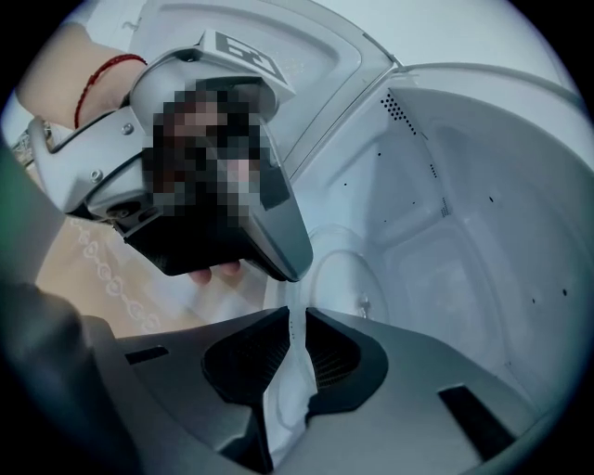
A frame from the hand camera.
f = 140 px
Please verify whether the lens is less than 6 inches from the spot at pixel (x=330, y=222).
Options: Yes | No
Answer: No
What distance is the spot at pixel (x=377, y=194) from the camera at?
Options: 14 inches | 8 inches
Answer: 8 inches
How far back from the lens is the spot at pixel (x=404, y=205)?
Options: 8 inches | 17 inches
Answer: 8 inches
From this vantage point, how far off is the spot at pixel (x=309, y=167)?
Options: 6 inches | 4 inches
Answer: 6 inches
